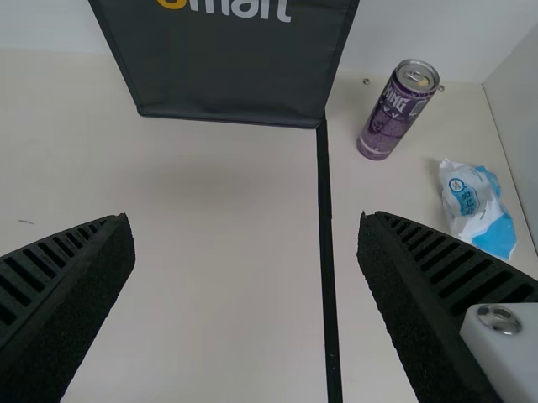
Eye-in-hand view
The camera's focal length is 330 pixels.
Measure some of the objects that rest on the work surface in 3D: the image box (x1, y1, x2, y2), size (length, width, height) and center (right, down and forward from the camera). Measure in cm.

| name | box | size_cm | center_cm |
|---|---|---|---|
| purple soda can | [356, 60, 440, 160] | [6.3, 5.4, 15.0] | [17.4, -11.8, 46.7] |

